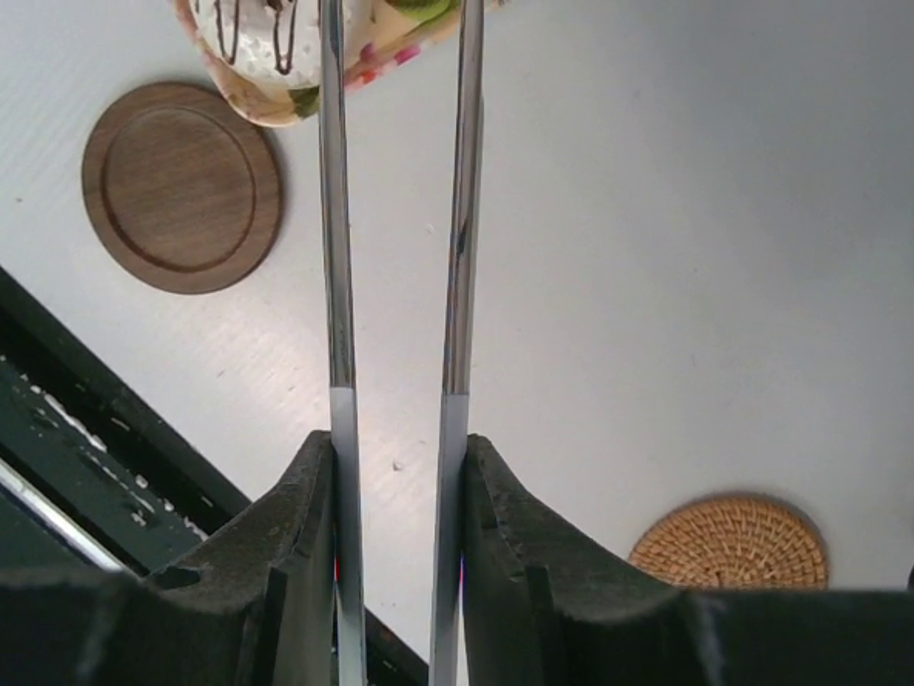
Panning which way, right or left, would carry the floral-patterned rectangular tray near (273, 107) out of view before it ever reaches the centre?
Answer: Right
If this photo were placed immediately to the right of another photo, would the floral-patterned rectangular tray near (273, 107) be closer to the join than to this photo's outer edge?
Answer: Yes
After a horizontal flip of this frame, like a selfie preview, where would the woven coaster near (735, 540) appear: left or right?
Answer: Left
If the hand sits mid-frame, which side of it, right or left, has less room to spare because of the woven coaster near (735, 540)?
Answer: Right
